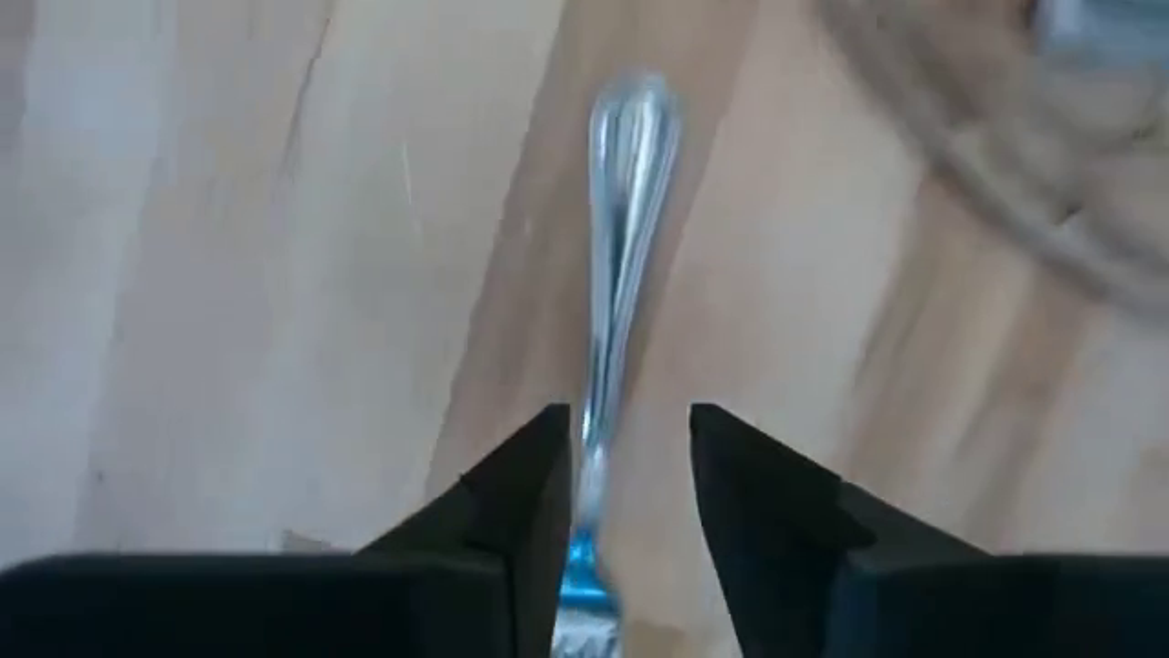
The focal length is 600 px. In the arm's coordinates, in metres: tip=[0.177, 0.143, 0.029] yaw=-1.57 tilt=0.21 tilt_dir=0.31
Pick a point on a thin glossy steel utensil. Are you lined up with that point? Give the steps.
Thin glossy steel utensil: at (621, 275)
Where the gripper would land: (636, 379)
Offset right in the picture ≈ -0.004 m
Offset up in the picture ≈ 0.026 m
Picture right, in the arm's axes = (cos(yaw), sin(yaw)) = (cos(-1.57), sin(-1.57)) = (0.001, -1.000)
Picture up, in the arm's axes = (-sin(yaw), cos(yaw)) = (1.000, 0.001)
Move = offset right · picture right + offset up · picture up = -0.004 · (0.001, -1.000) + 0.026 · (1.000, 0.001) = (0.026, 0.004) m
Goal = tip + move = (0.177, 0.143) + (0.026, 0.004) = (0.203, 0.147) m
Length of the move = √(0.026² + 0.004²) = 0.026 m
Lined up (within 0.02 m)? 0.026 ≥ 0.02, so no
